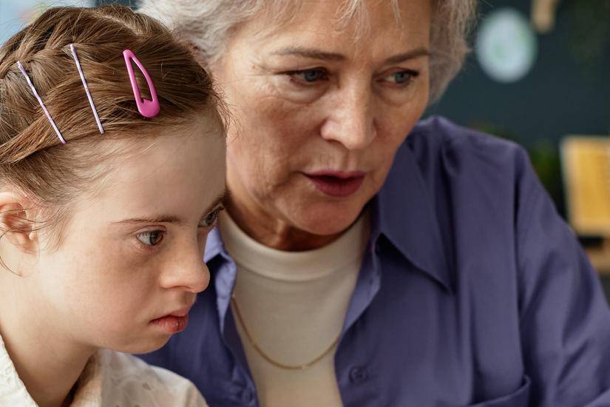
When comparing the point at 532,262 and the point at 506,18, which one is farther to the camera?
the point at 506,18

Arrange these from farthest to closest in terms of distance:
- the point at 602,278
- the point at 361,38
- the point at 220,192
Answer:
1. the point at 602,278
2. the point at 361,38
3. the point at 220,192

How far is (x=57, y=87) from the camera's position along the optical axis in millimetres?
1106

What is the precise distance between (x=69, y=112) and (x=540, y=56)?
3.66m

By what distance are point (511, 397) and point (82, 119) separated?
0.62 meters

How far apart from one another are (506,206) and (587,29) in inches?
128

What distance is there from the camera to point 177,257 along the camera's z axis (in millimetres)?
1070

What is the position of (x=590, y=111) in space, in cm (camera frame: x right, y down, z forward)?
(100, -32, 469)

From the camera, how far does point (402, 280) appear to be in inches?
59.2

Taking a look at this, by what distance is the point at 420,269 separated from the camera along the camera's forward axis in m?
1.50

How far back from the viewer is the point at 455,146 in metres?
1.62

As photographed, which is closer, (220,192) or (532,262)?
(220,192)

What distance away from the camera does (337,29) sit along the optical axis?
135cm

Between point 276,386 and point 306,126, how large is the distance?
0.30 metres

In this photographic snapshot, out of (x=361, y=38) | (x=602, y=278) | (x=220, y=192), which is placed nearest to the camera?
(x=220, y=192)

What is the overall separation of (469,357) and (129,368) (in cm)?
41

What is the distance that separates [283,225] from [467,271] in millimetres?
216

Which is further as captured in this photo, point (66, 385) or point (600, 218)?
point (600, 218)

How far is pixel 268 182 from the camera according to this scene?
1.42 meters

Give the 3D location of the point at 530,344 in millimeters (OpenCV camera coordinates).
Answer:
(255, 160, 1505)

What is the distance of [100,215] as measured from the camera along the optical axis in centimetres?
107

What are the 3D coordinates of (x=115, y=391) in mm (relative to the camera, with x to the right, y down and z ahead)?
(-176, 175, 1227)

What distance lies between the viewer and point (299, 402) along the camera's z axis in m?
1.47
